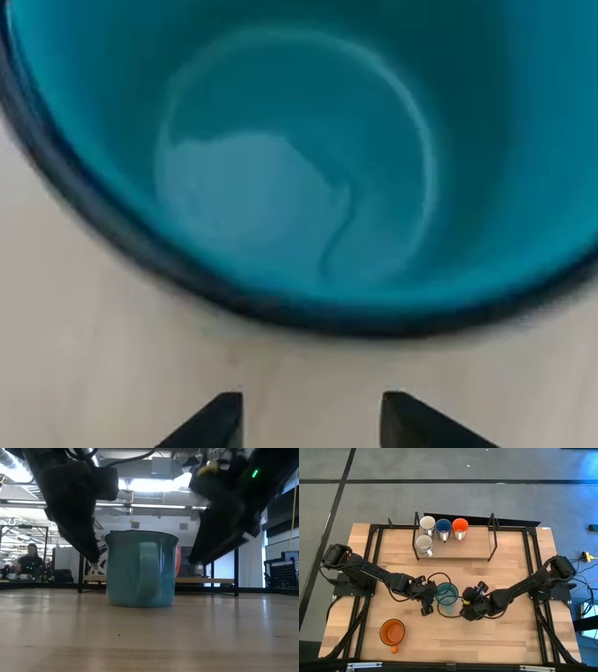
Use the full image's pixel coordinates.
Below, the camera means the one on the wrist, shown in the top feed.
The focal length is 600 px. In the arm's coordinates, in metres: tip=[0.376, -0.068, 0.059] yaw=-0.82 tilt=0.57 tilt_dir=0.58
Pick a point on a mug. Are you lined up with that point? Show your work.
Mug: at (361, 136)
Going straight down, the gripper lands at: (265, 424)
Gap right in the picture ≈ 0.026 m
Gap up in the picture ≈ 0.080 m
Picture right, in the arm's axes = (cos(yaw), sin(yaw)) = (cos(-0.82), sin(-0.82)) = (0.682, -0.731)
Picture up, in the arm's axes = (-sin(yaw), cos(yaw)) = (0.731, 0.682)
Move = gap right × picture right + gap up × picture up = 0.026 × (0.682, -0.731) + 0.080 × (0.731, 0.682) = (0.076, 0.036) m
Goal = tip + move = (0.376, -0.068) + (0.076, 0.036) = (0.452, -0.032) m
Distance to move = √(0.076² + 0.036²) = 0.084 m
Lined up (within 0.02 m)? 0.084 ≥ 0.02, so no
